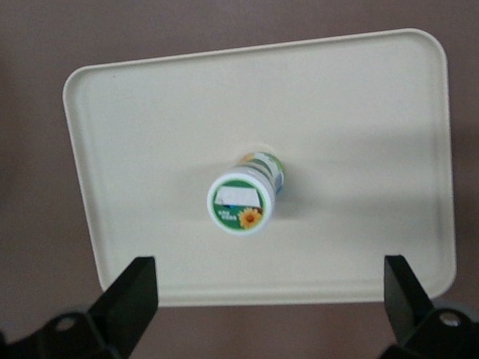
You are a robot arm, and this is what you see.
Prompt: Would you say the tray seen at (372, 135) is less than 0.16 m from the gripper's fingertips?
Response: no

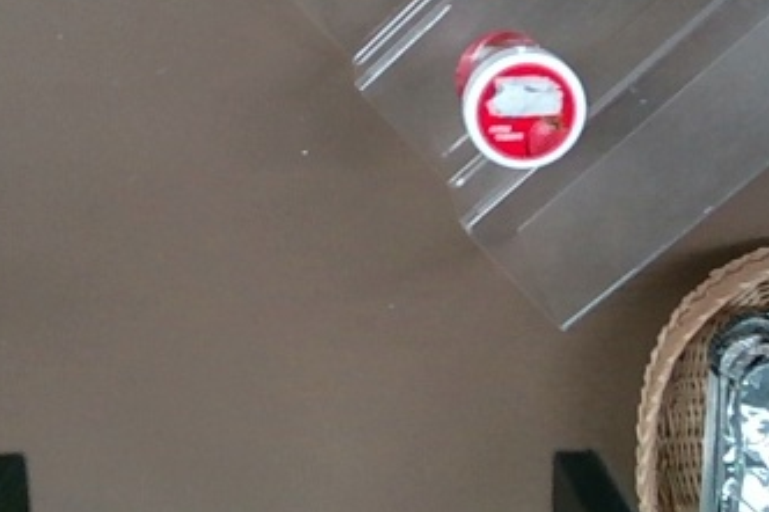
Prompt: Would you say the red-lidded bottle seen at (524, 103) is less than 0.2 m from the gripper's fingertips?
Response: no

